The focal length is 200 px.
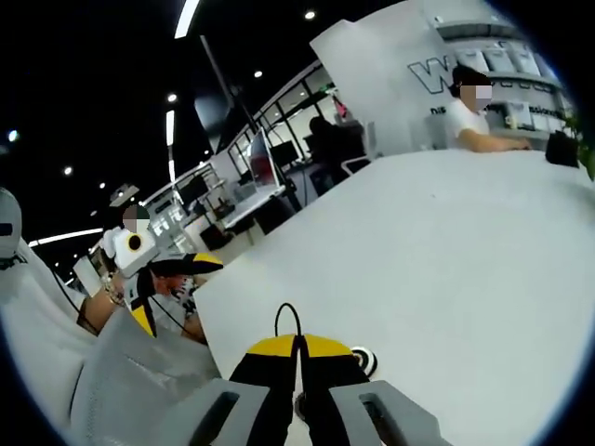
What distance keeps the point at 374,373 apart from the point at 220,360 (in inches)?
9.52

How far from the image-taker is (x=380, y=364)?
16.9 cm

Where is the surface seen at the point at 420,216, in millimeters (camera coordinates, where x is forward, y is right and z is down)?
(372, 266, -48)

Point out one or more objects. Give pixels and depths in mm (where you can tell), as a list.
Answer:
- wheel (363, 358): 169 mm
- ring (277, 321)

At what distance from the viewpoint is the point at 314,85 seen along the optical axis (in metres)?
2.665

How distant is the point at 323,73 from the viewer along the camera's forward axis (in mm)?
2417

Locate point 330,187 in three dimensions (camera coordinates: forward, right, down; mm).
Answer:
(2114, 341, -562)

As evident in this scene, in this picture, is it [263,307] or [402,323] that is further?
[263,307]

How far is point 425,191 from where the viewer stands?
448 mm

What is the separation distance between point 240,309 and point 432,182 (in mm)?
620

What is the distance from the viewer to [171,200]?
4.511 metres

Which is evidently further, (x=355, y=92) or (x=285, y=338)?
(x=355, y=92)

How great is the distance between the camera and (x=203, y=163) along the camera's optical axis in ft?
15.802

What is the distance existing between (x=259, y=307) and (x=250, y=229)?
3378 mm

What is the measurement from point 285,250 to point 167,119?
2.790m

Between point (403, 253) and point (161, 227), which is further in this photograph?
point (161, 227)

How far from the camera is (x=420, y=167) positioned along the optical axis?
62.4cm

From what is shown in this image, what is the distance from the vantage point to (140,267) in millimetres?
228
